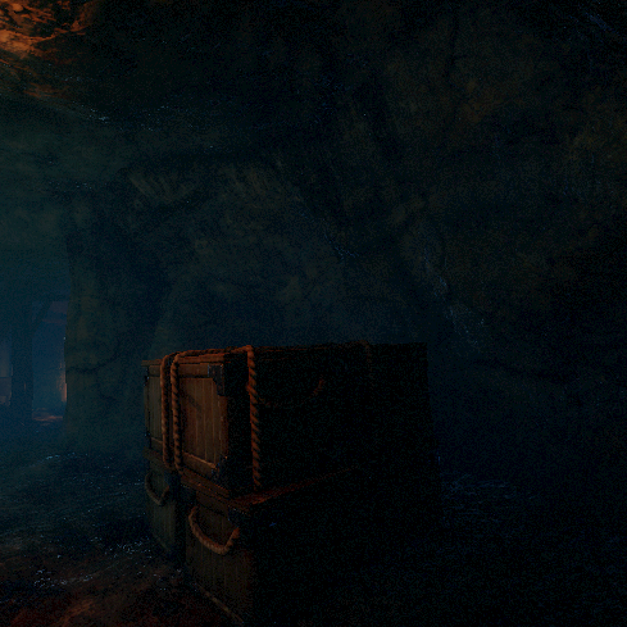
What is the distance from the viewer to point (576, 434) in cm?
412

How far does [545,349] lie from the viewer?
181 inches

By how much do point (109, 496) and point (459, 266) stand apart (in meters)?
5.53

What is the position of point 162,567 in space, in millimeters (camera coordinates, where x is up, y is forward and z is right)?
(-2046, 3349, -1211)

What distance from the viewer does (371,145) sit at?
5936 mm

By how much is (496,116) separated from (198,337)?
650 cm

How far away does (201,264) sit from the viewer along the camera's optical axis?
8.71m

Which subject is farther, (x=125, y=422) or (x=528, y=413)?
(x=125, y=422)

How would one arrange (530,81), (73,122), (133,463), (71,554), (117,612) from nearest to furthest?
(117,612) < (71,554) < (530,81) < (73,122) < (133,463)

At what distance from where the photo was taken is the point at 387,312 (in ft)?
24.1

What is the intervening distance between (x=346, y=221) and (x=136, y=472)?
209 inches

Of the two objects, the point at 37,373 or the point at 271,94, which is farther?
the point at 37,373

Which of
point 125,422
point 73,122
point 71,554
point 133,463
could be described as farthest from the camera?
point 125,422

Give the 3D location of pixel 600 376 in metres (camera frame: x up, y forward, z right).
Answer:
(-0.64, 4.03, 2.92)

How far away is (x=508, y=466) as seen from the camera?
4749 millimetres

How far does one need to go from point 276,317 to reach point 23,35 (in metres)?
6.22

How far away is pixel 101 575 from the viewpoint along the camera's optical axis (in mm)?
3292

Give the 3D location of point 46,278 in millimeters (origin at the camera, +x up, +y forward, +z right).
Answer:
(1041, 12800, -8026)

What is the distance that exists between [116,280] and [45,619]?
23.1 feet

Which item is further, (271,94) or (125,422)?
(125,422)

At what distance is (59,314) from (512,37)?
748 inches

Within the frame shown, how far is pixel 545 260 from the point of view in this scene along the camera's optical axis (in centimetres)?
422

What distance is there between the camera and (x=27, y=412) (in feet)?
44.7
